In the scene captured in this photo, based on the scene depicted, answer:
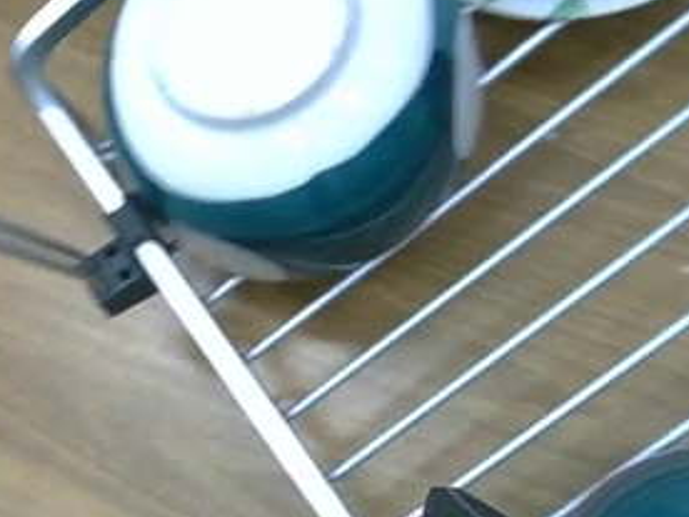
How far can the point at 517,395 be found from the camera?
13.23 inches

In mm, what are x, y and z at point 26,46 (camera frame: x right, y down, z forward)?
(-98, -66, 301)

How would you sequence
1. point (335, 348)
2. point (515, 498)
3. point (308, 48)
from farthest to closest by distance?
point (335, 348) > point (515, 498) > point (308, 48)

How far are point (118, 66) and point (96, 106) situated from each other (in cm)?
12.1

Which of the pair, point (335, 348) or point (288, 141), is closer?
point (288, 141)

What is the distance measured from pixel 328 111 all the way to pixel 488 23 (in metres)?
0.132

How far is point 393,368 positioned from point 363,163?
0.099m

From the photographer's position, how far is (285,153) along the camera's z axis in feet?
0.874

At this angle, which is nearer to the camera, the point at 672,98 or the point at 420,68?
the point at 420,68

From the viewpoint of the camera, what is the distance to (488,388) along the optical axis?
33.8 cm

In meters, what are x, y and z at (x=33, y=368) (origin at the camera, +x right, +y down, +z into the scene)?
(-0.122, 0.042, 0.372)

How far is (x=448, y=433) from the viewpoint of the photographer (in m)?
0.336

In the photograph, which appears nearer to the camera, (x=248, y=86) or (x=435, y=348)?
(x=248, y=86)

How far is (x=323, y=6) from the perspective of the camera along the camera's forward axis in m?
0.267

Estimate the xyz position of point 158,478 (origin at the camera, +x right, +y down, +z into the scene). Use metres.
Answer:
(-0.068, 0.080, 0.350)

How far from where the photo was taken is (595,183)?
35.0 cm

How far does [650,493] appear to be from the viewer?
0.247 metres

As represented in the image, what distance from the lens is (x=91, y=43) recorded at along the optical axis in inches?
16.16

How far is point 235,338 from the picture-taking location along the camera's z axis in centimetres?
36.0

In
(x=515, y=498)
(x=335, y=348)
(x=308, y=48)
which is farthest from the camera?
(x=335, y=348)

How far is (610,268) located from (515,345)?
0.130 feet

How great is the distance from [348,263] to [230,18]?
8.1 centimetres

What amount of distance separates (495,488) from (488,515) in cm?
20.5
